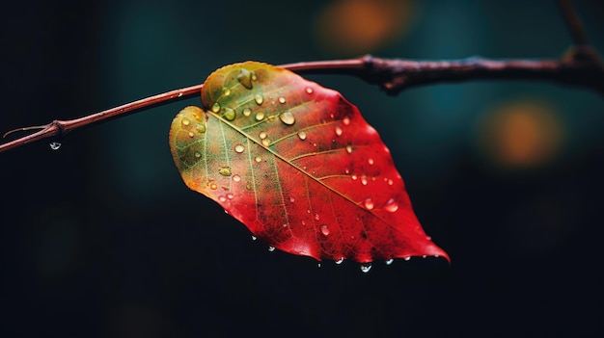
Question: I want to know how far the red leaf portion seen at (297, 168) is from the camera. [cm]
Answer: 12.2

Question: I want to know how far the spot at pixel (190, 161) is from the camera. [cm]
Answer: 11.9

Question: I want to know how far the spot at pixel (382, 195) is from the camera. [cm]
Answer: 12.1

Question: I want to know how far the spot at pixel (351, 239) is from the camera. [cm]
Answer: 11.9

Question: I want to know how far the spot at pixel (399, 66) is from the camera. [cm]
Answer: 15.7

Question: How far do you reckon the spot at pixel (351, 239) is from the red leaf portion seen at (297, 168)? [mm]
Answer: 20

